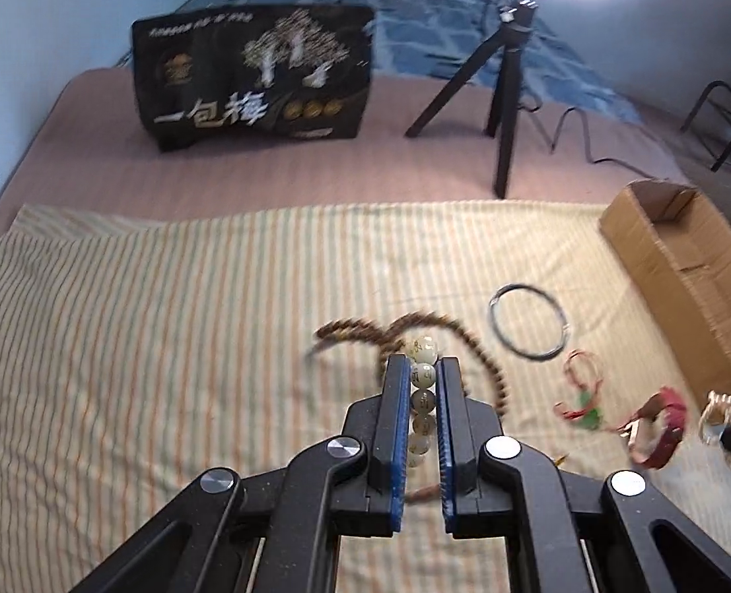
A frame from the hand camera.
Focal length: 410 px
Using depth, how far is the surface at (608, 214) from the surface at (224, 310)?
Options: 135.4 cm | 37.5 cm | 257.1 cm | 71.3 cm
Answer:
37.5 cm
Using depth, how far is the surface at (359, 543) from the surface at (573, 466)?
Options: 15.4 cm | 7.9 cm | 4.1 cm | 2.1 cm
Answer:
15.4 cm
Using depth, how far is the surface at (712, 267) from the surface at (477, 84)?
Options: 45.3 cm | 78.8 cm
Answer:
45.3 cm
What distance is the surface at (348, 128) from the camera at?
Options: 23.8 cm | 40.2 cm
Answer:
40.2 cm
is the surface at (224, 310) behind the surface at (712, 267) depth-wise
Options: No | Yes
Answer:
No
